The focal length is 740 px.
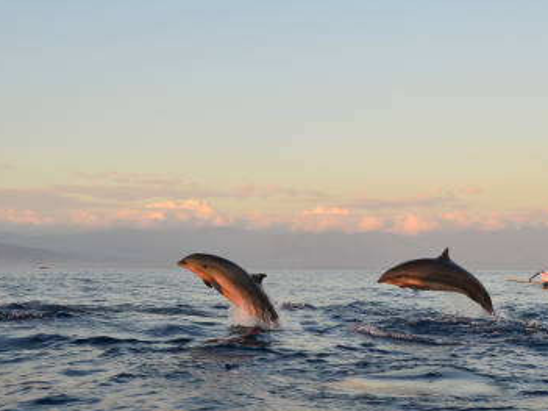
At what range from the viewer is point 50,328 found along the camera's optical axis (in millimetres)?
20906

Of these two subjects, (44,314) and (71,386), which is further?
(44,314)

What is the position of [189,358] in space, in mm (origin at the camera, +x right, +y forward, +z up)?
(-1749, 15468, -3153)

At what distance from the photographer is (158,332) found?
21.1 m

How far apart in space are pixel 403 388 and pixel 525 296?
36.4 metres

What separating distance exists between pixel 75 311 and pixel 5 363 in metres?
12.1

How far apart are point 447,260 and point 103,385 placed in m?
12.6

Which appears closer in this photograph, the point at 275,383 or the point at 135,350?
the point at 275,383

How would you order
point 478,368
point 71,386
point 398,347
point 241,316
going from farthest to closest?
point 241,316, point 398,347, point 478,368, point 71,386

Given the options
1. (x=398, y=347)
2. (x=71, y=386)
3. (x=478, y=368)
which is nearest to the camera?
(x=71, y=386)

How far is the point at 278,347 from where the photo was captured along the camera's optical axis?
56.6 feet

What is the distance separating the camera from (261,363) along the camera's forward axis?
49.0ft

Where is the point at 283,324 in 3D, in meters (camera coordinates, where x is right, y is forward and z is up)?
(0.27, 22.56, -3.55)

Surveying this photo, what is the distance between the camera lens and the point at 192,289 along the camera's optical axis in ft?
167

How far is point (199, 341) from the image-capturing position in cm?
1847

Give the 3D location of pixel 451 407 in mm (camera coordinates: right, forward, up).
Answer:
(2577, 11082, -2918)

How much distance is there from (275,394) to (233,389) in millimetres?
743

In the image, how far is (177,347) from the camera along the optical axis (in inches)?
680

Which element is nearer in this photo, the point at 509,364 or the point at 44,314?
the point at 509,364

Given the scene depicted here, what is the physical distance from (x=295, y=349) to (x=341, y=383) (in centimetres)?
427

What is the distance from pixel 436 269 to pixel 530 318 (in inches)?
326

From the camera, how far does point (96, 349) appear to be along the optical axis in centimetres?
1707

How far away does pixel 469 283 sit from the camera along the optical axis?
21.9 metres
